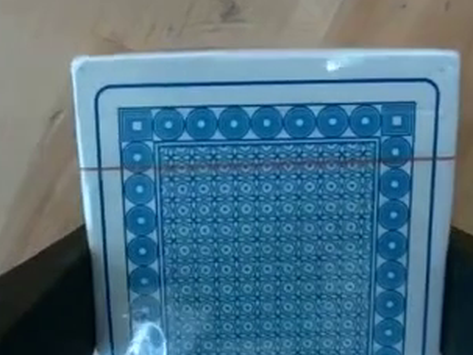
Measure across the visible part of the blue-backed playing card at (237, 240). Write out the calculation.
Physical size ≈ 6.2 cm
Opposite edges: (91, 240), (445, 240)
Size in the image = 445 - 91 = 354 px
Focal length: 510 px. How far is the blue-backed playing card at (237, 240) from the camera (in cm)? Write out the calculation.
Distance from the camera = focal length × physical size / size in the image = 510 × 6.2 / 354 = 8.9 cm
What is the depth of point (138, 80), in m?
0.08
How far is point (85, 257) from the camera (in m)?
0.09
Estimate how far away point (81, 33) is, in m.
0.09
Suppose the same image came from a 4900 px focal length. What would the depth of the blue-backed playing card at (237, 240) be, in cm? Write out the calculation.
Distance from the camera = focal length × physical size / size in the image = 4900 × 6.2 / 354 = 85.8 cm
